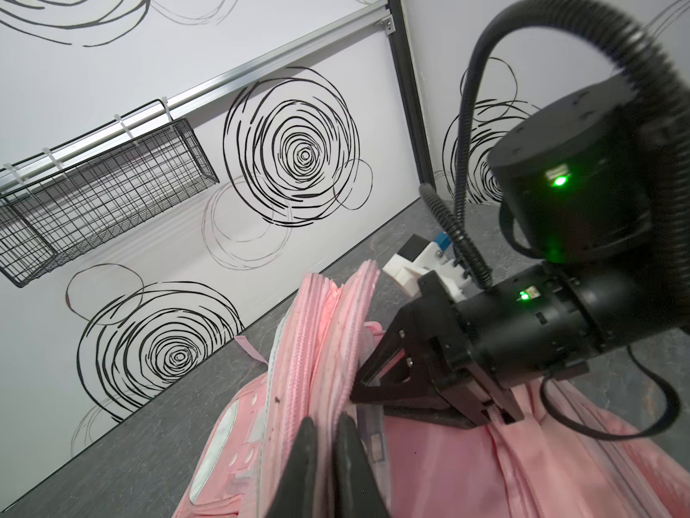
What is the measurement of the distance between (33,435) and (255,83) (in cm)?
76.9

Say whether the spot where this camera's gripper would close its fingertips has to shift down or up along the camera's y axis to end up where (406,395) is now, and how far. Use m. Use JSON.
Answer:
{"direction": "down", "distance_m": 0.028}

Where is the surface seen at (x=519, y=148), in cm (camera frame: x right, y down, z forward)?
(8.1, -4.8, 14.1)

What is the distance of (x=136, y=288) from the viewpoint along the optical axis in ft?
1.819

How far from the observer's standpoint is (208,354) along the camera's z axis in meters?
0.650

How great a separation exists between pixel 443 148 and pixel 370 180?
0.664 feet

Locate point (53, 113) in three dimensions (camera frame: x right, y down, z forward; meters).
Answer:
(-0.451, -0.210, 0.423)

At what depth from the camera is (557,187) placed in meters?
0.128

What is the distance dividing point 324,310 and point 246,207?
553 millimetres

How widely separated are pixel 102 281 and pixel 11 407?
10.40 inches

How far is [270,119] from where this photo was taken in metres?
0.605

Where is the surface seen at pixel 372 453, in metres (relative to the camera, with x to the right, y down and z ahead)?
(0.020, 0.133, 0.211)

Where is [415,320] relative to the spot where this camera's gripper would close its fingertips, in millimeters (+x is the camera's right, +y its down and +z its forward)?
(53, -13, 107)

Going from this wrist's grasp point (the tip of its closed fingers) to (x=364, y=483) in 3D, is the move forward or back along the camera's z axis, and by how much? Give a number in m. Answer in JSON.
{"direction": "back", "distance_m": 0.029}

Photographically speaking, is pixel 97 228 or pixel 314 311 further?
pixel 97 228

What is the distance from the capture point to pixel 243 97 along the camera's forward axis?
1.860 feet

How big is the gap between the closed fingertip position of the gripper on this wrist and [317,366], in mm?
23

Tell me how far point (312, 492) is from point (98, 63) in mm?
632

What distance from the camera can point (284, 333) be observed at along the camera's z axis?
0.127 metres

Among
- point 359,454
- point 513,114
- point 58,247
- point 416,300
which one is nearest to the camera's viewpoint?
point 359,454

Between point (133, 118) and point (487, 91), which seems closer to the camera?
point (133, 118)

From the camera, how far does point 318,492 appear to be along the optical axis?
68 mm

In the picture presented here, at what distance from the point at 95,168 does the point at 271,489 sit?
565mm

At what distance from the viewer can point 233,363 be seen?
0.566m

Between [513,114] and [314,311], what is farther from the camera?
[513,114]

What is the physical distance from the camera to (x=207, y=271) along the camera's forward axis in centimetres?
61.5

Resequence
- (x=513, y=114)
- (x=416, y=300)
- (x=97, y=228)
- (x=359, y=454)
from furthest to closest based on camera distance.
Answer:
1. (x=513, y=114)
2. (x=97, y=228)
3. (x=416, y=300)
4. (x=359, y=454)
